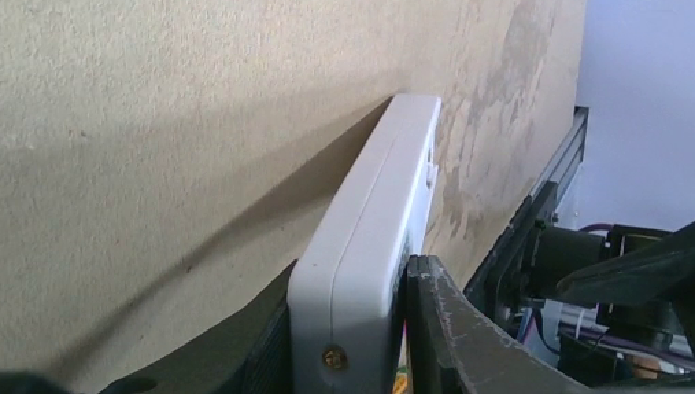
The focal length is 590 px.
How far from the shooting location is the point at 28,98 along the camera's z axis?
0.110 m

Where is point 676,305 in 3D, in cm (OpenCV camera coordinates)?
(16.6, 5.5, 28.5)

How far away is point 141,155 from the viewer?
0.443ft

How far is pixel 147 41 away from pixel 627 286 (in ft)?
0.761

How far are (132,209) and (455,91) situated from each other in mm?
207

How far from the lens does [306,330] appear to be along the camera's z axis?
117 millimetres

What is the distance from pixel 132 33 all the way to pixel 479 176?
278 millimetres

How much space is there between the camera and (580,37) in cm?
61.9

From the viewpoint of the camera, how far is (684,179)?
68.7 cm

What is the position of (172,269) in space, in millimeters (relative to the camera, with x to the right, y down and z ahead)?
(-43, 18, 150)

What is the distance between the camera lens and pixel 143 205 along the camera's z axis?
139mm

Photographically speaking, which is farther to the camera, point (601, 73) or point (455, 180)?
point (601, 73)

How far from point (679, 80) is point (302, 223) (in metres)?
0.614

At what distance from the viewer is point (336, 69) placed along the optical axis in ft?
0.652

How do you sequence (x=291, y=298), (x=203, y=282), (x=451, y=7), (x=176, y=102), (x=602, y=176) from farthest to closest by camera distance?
1. (x=602, y=176)
2. (x=451, y=7)
3. (x=203, y=282)
4. (x=176, y=102)
5. (x=291, y=298)

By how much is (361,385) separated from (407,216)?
4.3 centimetres

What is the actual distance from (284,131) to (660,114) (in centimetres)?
63.3

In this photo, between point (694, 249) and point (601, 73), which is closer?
point (694, 249)

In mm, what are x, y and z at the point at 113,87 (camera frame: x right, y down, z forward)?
(-48, -23, 125)

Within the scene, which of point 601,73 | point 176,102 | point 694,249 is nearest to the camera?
point 176,102

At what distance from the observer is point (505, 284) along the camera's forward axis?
44.6 centimetres

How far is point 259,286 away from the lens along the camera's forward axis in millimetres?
185

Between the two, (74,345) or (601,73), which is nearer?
(74,345)
